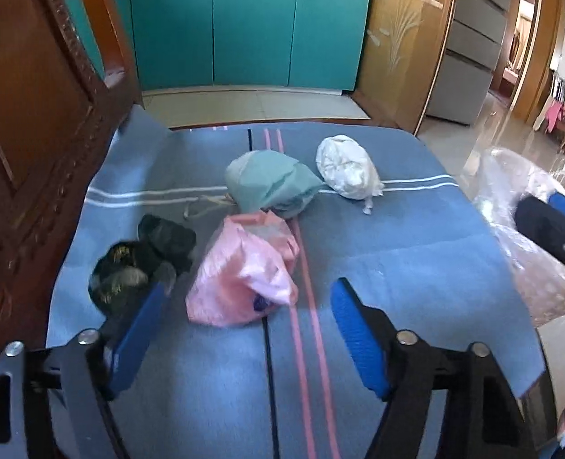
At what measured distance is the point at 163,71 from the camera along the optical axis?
1201 millimetres

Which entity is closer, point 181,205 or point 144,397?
point 144,397

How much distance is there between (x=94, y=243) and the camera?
202mm

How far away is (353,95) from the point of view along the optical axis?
1.542 metres

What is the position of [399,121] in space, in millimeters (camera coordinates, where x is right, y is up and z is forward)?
(580, 504, 1183)

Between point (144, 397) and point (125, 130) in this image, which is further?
point (125, 130)

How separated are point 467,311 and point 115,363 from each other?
252mm

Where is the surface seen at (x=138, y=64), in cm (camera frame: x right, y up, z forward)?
(-73.9, 87.2, 112.6)

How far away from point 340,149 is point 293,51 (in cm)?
134.5

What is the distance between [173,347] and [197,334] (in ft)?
0.061

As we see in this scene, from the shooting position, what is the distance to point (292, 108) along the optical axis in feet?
4.390

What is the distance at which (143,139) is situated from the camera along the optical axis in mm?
276

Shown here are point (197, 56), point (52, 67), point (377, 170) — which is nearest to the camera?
point (52, 67)

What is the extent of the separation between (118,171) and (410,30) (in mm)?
1308

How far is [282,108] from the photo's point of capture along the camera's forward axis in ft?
4.325

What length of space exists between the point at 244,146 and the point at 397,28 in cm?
125.8

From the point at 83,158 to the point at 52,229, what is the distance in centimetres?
6.8

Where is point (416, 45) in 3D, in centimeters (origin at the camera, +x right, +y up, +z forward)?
(62.1, 78.0, 91.6)

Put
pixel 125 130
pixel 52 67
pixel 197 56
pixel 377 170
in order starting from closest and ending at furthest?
pixel 52 67 → pixel 125 130 → pixel 377 170 → pixel 197 56

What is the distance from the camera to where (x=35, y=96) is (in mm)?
103

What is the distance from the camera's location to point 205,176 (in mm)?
272

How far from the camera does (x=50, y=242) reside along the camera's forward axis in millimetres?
117
